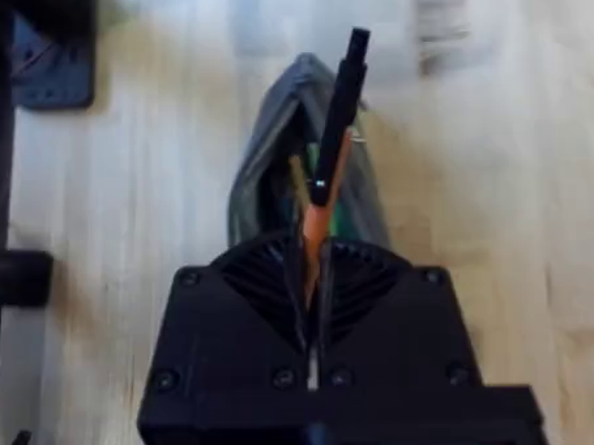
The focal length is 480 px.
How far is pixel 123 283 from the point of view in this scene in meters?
0.401

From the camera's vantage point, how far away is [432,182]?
403 mm

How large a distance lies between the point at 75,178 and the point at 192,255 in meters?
0.127

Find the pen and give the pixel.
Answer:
[330, 145]

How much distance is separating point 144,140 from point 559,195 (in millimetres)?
360

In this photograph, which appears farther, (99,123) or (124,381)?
(99,123)

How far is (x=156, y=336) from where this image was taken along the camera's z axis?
39.0cm

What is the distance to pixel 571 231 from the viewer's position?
38.8cm

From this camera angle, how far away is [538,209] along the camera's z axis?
0.393 meters

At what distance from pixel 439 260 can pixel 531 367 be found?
0.108 metres

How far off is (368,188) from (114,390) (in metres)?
0.256

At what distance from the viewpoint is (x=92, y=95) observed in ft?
1.423

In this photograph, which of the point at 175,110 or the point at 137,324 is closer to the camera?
the point at 137,324

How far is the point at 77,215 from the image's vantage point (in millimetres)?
415

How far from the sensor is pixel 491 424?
9.7 centimetres

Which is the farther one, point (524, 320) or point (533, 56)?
point (533, 56)

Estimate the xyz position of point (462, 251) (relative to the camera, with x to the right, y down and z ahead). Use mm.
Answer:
(136, 24, 390)

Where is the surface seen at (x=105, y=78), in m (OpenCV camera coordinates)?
(-0.176, -0.132, 0.441)
